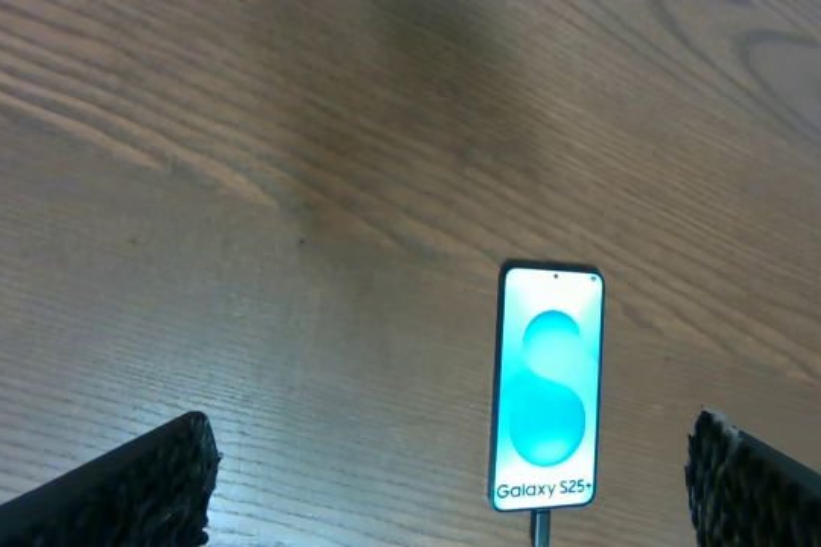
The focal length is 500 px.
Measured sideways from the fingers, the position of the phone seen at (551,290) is 0.06m right.
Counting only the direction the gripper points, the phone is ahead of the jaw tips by 0.22m.
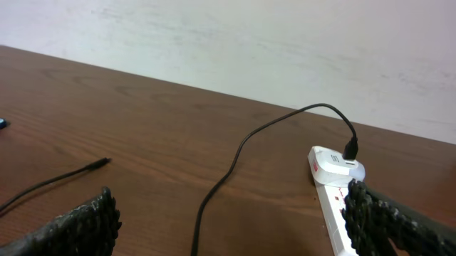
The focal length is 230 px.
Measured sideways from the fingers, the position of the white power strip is 0.15m right.
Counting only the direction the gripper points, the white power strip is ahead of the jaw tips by 0.18m.
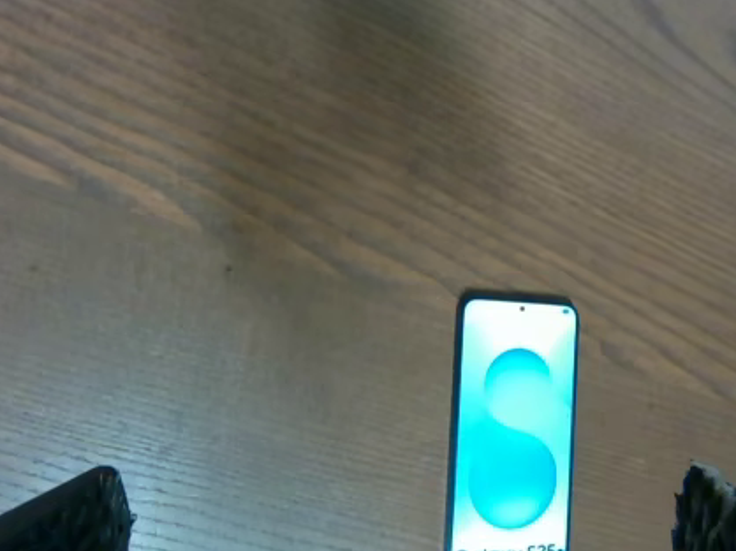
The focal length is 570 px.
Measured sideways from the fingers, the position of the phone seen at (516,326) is 0.06m right.
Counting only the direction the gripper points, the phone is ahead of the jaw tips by 0.22m.
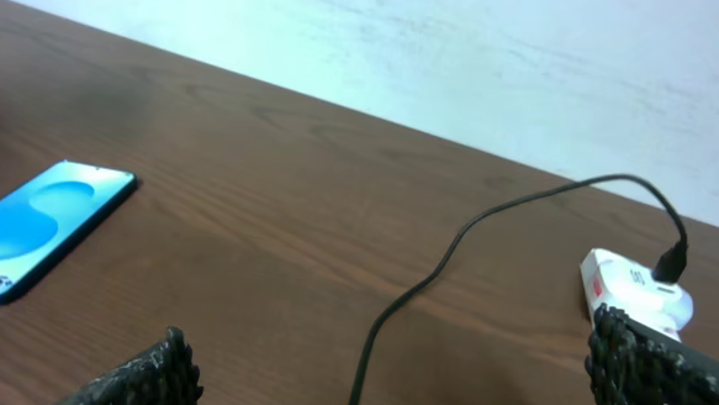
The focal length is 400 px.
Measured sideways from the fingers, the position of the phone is 0.26m left.
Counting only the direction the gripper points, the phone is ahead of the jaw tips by 0.21m.
